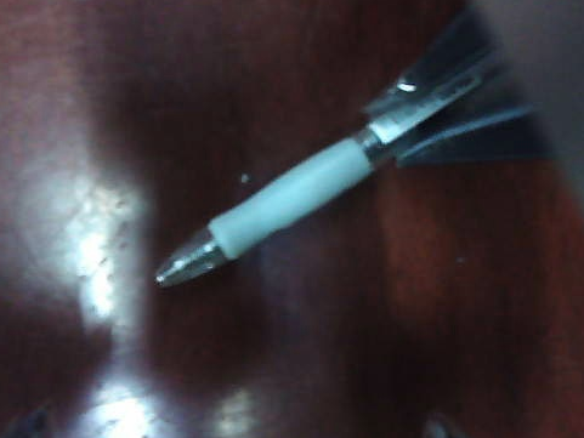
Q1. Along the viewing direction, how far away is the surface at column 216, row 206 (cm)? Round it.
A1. Around 13 cm

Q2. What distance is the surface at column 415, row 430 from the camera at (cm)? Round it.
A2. Around 14 cm

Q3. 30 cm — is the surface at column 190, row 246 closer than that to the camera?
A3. Yes

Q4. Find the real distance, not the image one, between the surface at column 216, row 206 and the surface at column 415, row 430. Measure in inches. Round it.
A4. Around 3 in

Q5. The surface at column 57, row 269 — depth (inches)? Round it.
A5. Around 5 in

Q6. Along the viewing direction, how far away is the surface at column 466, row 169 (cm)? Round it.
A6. Around 14 cm

